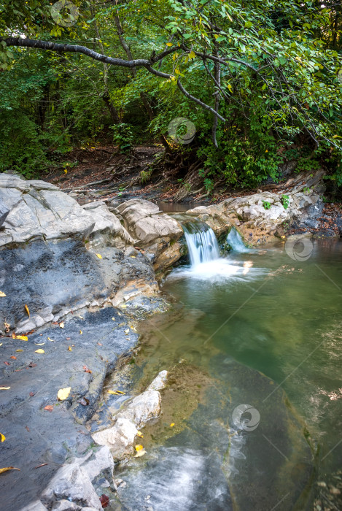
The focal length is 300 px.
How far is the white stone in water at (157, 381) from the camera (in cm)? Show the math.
Edge pixels: (165, 370), (149, 390)
Real size ≈ 29.1 cm
Apparent size = √((165 − 149)² + (390 − 370)²) = 26 px
Distance from the camera = focal length × real size / apparent size = 300 × 29.1 / 26 = 335.8 cm
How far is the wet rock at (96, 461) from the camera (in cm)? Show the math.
Edge pixels: (87, 472), (112, 456)
Real size ≈ 21.7 cm
Apparent size = √((112 − 87)² + (472 − 456)²) = 30 px
Distance from the camera = focal length × real size / apparent size = 300 × 21.7 / 30 = 217.0 cm
